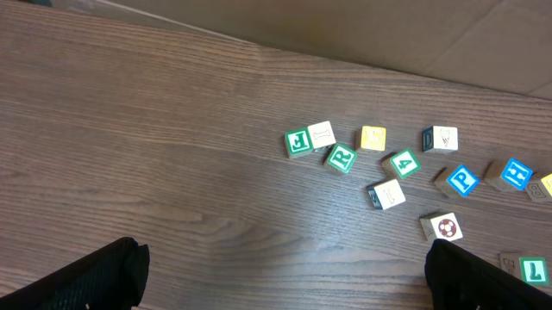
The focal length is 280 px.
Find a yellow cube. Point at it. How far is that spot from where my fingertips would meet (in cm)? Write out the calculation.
Where the fingertips would meet: pixel (273, 254), depth ≈ 9.5 cm
Yellow cube: pixel (371, 136), depth ≈ 35.6 cm
Ahead = object depth − fingertip depth = 35.6 − 9.5 = 26.1 cm
Right of the fingertips ≈ 12.1 cm
Down from the fingertips ≈ -5.8 cm
Distance = √(ahead² + right² + down²) = √(26.1² + 12.1² + (-5.8)²) = 29.3 cm
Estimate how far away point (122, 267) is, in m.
0.088
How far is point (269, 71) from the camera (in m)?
0.408
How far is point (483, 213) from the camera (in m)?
0.366
